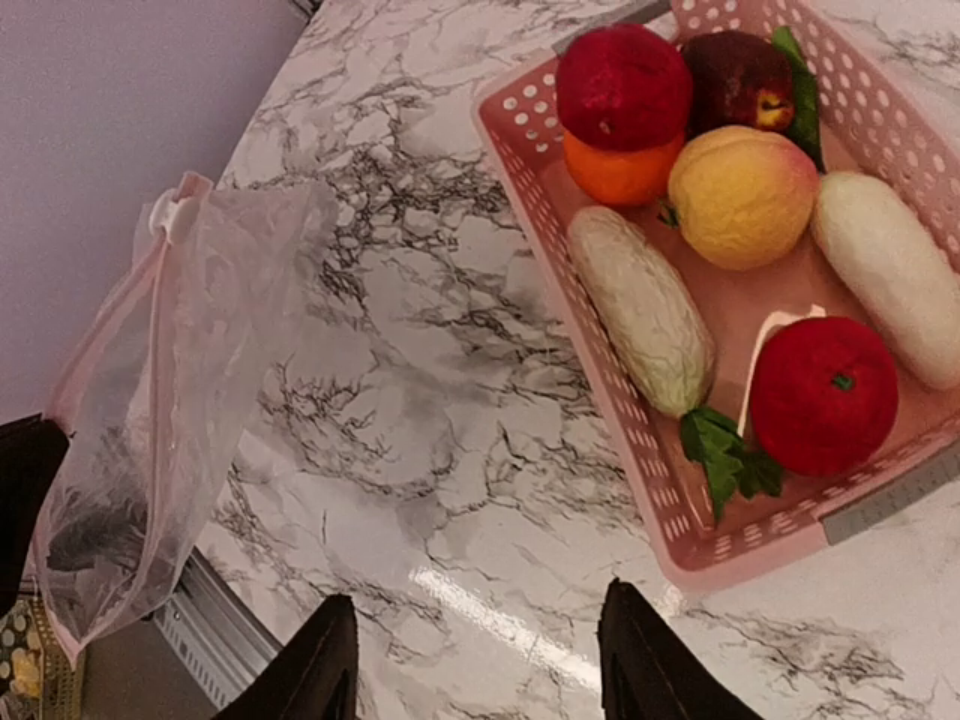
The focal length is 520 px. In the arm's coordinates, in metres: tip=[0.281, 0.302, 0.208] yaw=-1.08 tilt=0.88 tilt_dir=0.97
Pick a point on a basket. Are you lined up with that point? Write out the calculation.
Basket: pixel (875, 134)
Spot straight below the gripper: (650, 542)
Gap right in the picture: about 0.167 m
Gap up in the picture: about 0.194 m
Picture right, in the arm's axes = (cos(yaw), sin(yaw)) = (cos(-1.08), sin(-1.08)) = (0.471, -0.882)
Picture up, in the arm's axes = (-sin(yaw), cos(yaw)) = (0.882, 0.471)
Move = gap right * picture right + gap up * picture up = 0.167 * (0.471, -0.882) + 0.194 * (0.882, 0.471) = (0.250, -0.056) m
Goal = tip + move = (0.281, 0.302) + (0.250, -0.056) = (0.531, 0.246) m
Distance to move = sqrt(0.250^2 + (-0.056)^2) = 0.256 m
Lined up (within 0.02 m)? 0.256 >= 0.02, so no
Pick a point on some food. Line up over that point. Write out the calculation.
Food: pixel (744, 183)
Spot straight below the gripper: (650, 542)
Gap right in the picture: about 0.077 m
Gap up in the picture: about 0.157 m
Picture right, in the arm's axes = (cos(yaw), sin(yaw)) = (cos(-1.08), sin(-1.08)) = (0.471, -0.882)
Picture up, in the arm's axes = (-sin(yaw), cos(yaw)) = (0.882, 0.471)
Move = gap right * picture right + gap up * picture up = 0.077 * (0.471, -0.882) + 0.157 * (0.882, 0.471) = (0.175, 0.006) m
Goal = tip + move = (0.281, 0.302) + (0.175, 0.006) = (0.456, 0.308) m
Distance to move = sqrt(0.175^2 + 0.006^2) = 0.175 m
Lined up before moving (within 0.02 m)? 0.175 >= 0.02, so no
